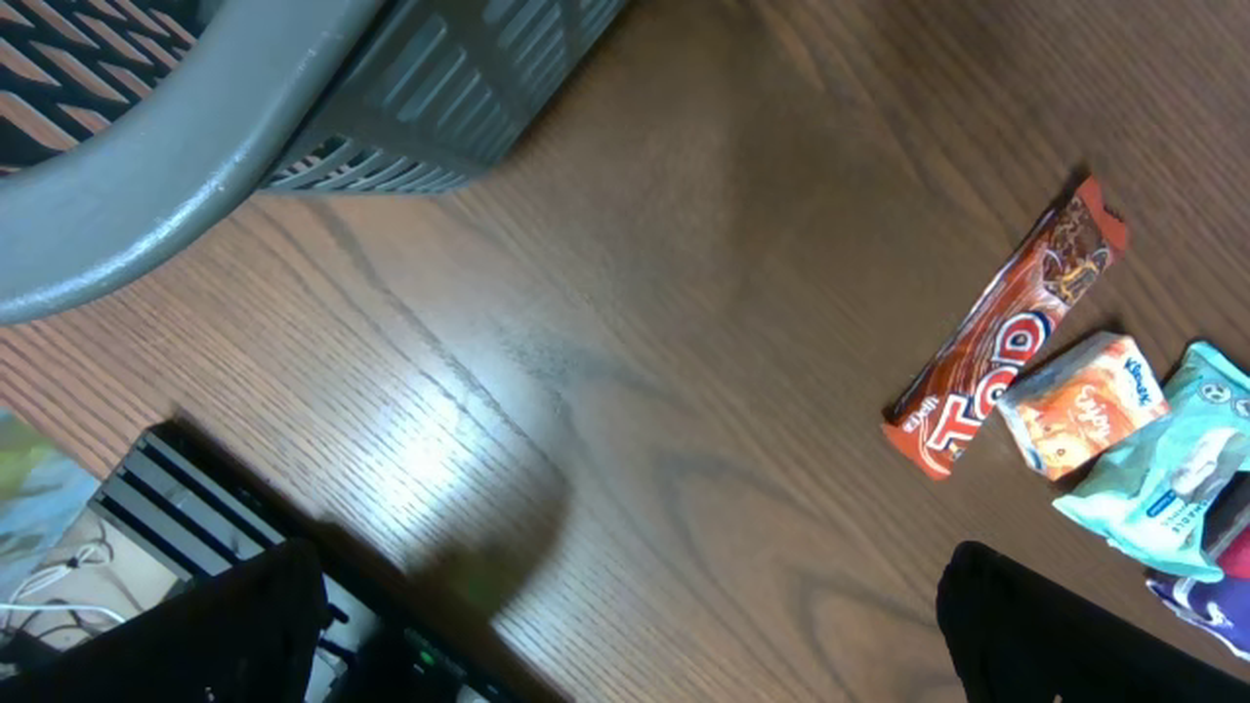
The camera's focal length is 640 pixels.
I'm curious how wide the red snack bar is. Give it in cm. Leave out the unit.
4.0

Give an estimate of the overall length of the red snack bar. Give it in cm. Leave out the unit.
17.0

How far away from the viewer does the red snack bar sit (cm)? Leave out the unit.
33.3

